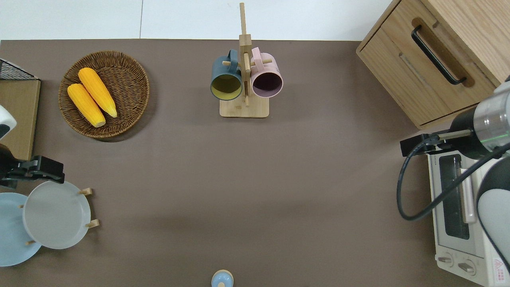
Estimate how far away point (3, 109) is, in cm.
39.8
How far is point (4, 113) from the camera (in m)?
0.391
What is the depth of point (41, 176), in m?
0.493
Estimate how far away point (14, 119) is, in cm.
39.7
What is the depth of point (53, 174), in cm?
48.7
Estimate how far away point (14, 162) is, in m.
0.445
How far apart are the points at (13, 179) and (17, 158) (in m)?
0.038
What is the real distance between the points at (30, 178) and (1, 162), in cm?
6.6
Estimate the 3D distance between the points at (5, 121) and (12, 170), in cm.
10.5
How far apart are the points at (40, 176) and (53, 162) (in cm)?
3.5
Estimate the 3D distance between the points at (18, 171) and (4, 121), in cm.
10.9
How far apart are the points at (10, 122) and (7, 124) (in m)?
0.005
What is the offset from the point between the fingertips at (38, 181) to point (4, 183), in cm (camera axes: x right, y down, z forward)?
-4.0, 0.0, -3.0
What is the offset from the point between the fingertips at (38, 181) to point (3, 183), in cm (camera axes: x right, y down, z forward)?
-4.1, 0.0, -3.2
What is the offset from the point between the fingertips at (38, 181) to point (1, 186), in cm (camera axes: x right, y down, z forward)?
-4.0, 0.5, -3.6
